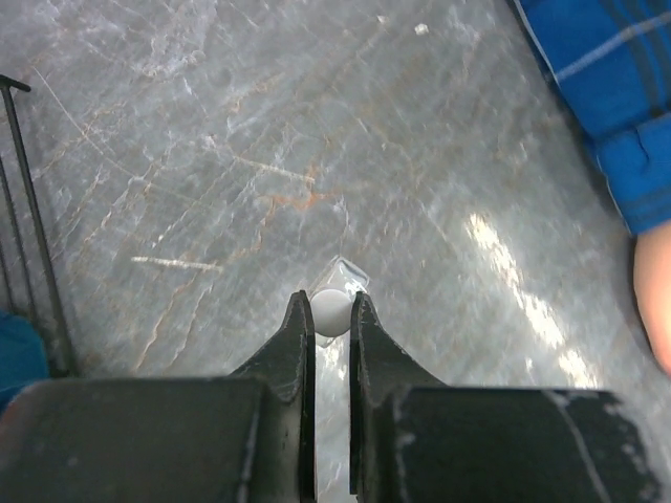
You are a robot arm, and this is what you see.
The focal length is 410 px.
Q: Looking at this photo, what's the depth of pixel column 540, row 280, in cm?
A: 26.9
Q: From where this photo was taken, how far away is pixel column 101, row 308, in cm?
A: 29.6
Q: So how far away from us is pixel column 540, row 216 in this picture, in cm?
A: 26.8
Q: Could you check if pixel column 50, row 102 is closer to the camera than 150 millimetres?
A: no
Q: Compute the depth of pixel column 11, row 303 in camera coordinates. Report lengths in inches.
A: 11.7
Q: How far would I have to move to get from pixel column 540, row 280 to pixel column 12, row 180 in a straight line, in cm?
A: 38.1
